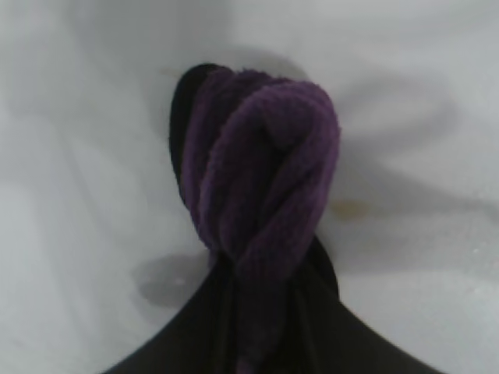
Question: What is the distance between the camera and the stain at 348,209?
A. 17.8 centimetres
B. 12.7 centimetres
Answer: B.

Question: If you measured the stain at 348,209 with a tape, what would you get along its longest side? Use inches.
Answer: 0.5 inches

